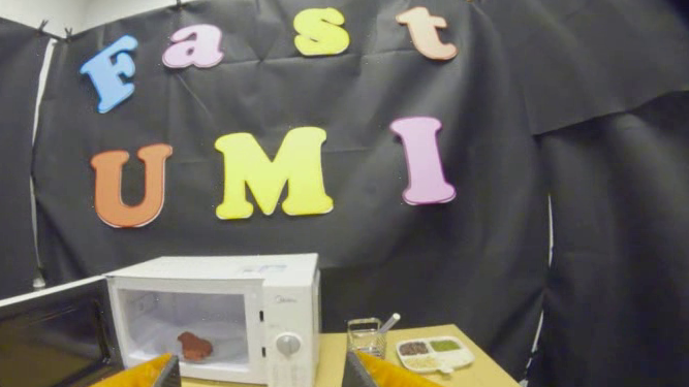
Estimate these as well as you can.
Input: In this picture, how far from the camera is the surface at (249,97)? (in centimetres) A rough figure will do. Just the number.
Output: 101
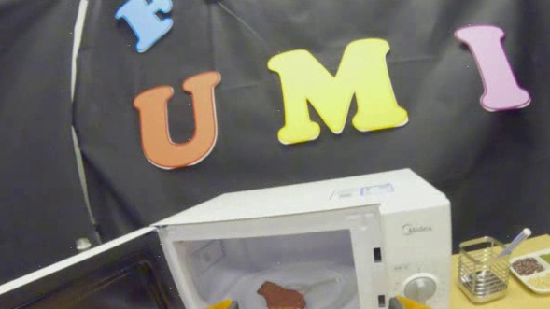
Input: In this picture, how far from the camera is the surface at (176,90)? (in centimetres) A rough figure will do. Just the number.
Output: 90
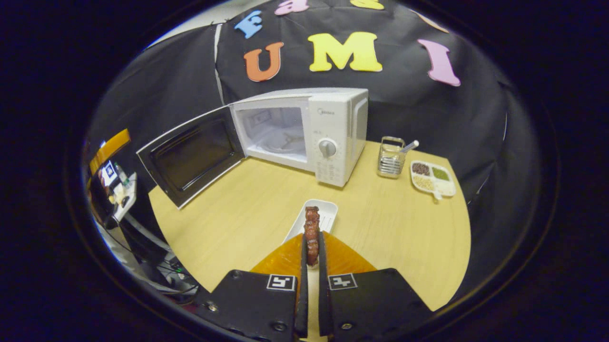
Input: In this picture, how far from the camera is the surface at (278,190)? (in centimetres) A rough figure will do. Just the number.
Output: 42
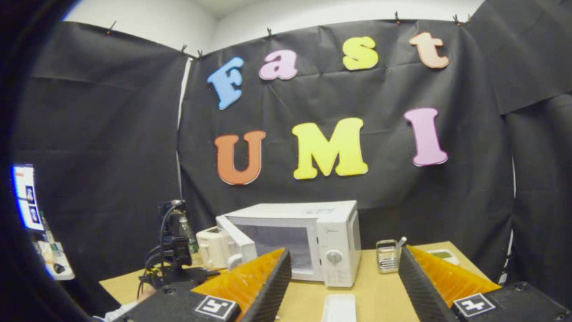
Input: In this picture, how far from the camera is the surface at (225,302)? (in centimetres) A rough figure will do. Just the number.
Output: 7
